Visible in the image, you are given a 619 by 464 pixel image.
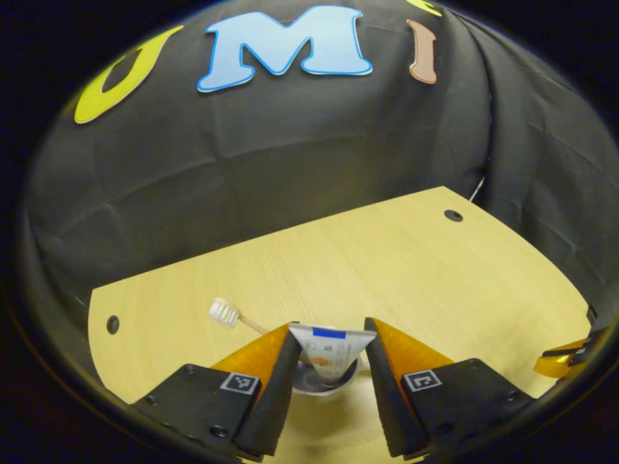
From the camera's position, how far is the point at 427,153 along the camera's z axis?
20.41 inches

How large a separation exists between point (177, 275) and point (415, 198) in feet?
2.200

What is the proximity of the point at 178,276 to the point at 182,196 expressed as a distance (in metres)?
0.189

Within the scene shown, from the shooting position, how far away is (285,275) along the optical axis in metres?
0.364

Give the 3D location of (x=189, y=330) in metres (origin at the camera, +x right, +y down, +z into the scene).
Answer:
(-0.205, 0.185, 0.267)

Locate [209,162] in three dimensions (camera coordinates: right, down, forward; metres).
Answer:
(-0.201, -0.156, 0.355)

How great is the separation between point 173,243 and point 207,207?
0.137 meters

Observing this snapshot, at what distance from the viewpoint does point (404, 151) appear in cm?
49.2

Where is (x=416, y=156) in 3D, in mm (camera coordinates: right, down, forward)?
(311, -259, 514)

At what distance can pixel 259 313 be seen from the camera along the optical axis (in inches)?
11.91

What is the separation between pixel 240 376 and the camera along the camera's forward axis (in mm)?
66

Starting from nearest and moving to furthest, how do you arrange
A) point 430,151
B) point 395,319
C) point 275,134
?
point 395,319
point 275,134
point 430,151

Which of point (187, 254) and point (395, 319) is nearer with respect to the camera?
point (395, 319)

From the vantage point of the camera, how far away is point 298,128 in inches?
15.24

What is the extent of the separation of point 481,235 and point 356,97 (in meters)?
0.495

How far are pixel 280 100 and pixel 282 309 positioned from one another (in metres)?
0.442

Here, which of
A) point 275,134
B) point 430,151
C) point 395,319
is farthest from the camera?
point 430,151

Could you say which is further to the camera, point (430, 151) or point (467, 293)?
point (430, 151)

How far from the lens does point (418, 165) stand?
1.769 feet

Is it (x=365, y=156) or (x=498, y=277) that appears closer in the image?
(x=498, y=277)

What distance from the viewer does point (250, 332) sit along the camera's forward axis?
0.902 ft

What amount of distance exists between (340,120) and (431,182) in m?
0.430

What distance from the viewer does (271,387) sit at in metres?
0.065
